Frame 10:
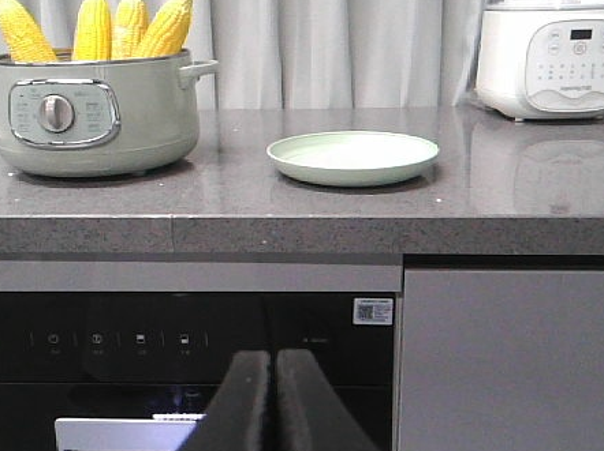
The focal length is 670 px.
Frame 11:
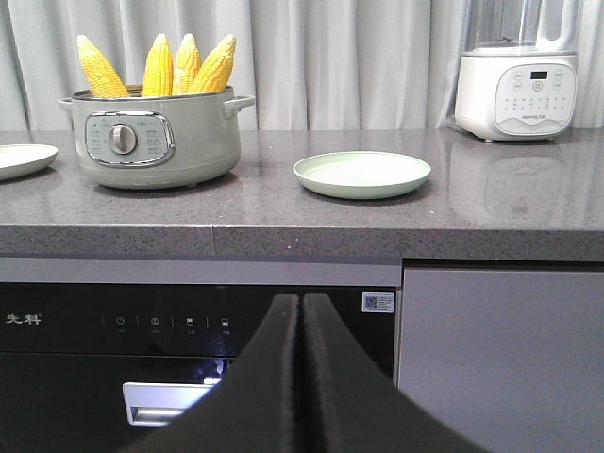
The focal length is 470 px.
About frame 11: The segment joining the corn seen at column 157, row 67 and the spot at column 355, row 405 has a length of 798mm.
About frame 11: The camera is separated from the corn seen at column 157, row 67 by 781mm.
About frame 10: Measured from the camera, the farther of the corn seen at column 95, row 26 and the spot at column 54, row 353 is the corn seen at column 95, row 26.
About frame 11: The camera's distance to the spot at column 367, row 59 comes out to 1088mm.
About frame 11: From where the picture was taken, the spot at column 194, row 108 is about 642mm away.
